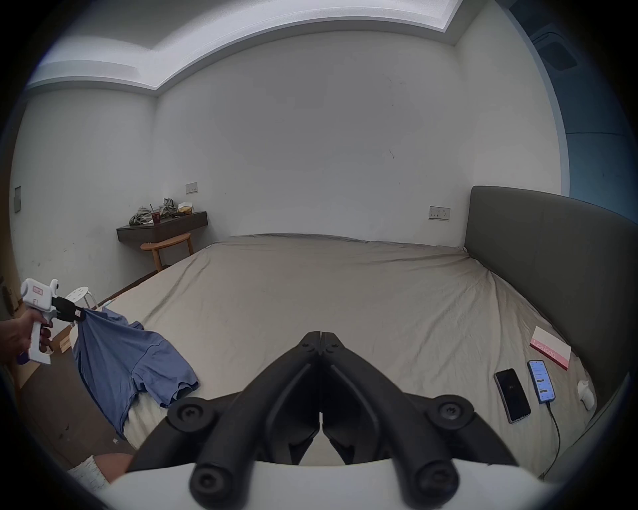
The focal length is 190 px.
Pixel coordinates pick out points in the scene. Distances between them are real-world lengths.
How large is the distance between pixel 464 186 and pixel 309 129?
1.225 metres

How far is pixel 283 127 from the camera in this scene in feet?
3.985

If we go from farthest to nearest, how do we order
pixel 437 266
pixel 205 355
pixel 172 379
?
pixel 437 266, pixel 205 355, pixel 172 379

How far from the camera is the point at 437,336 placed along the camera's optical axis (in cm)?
45.5

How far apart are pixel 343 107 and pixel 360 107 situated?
12.4cm

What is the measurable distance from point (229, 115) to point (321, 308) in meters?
1.721

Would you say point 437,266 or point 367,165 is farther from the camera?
point 367,165

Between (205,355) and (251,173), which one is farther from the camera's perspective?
(251,173)

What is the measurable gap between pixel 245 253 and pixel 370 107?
4.379ft

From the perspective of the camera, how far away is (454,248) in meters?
1.213

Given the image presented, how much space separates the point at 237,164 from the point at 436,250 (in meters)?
1.684

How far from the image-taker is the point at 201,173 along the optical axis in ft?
4.805

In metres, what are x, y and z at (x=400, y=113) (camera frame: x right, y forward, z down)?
(0.581, 1.017, -1.011)

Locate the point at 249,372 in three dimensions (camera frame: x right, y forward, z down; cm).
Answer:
(-16.3, 37.4, 27.7)

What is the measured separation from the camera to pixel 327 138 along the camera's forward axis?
119.1 cm

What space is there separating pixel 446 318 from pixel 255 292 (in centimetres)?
71.6

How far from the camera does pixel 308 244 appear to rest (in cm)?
130.1

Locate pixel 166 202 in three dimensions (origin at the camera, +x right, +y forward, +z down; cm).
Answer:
(-160.3, 152.0, -56.2)

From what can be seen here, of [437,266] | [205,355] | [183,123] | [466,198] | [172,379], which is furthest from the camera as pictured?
[183,123]

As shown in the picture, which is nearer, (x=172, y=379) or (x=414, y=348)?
(x=172, y=379)

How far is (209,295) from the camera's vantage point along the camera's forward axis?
68.3 cm

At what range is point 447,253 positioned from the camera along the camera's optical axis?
3.615 ft

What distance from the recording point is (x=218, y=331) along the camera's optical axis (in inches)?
19.63
